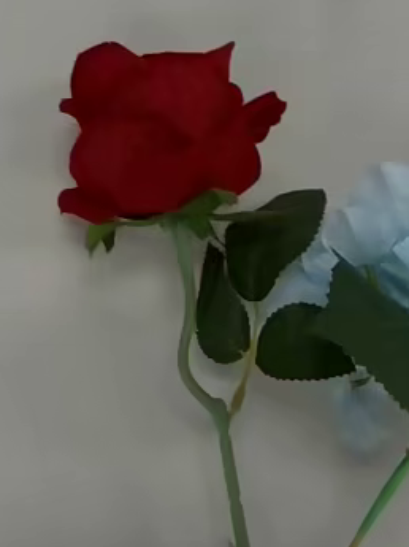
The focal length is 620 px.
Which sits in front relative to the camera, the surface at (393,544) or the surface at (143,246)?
The surface at (143,246)
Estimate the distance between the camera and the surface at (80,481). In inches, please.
10.7 in
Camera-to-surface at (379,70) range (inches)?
12.2 in
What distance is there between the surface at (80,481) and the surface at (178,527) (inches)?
2.0 in
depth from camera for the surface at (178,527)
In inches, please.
11.3 in
